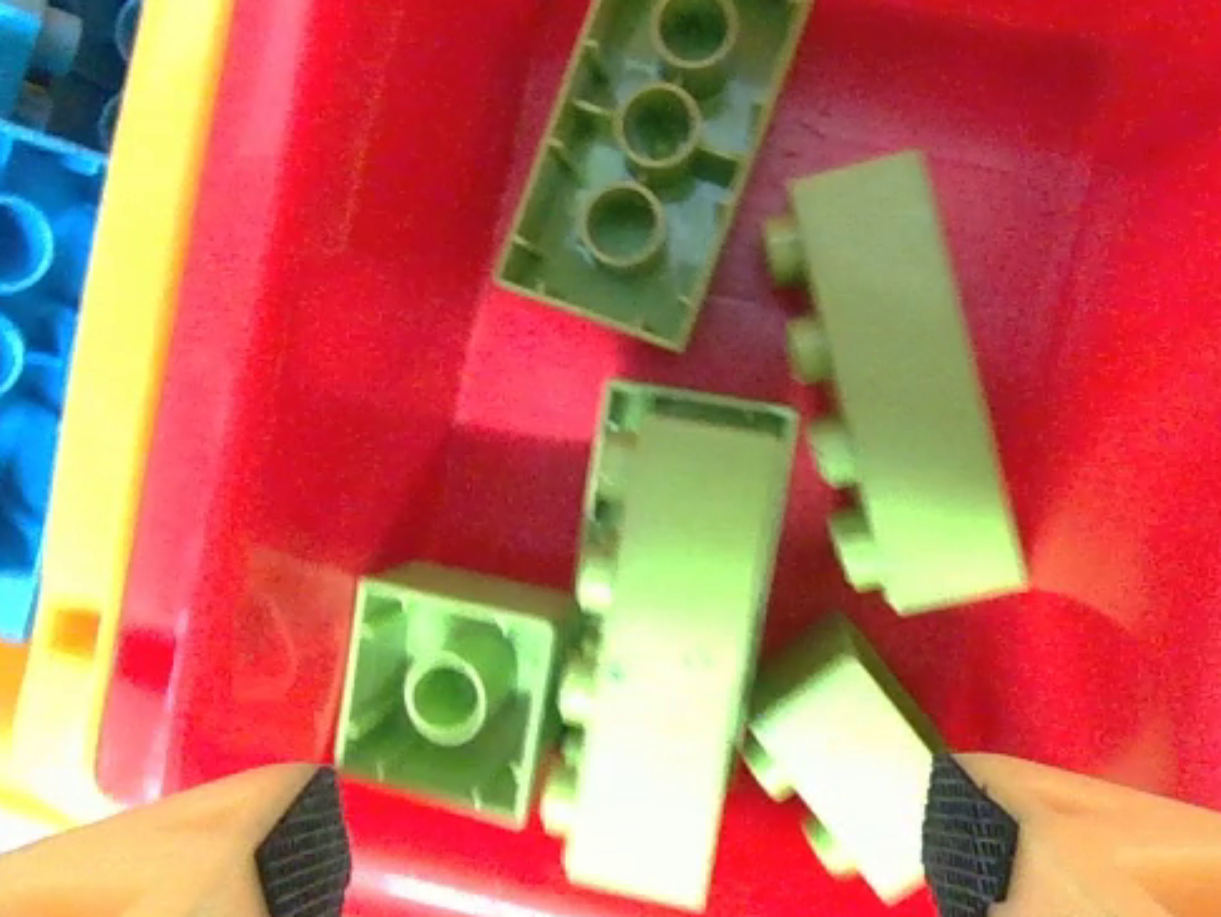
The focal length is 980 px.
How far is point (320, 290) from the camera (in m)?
0.115
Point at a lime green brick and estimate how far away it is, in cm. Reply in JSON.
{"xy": [925, 538], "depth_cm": 13.9}
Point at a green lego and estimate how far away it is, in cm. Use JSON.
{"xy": [702, 3], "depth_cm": 15.1}
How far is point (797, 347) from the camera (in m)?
0.143
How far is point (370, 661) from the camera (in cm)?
14.4
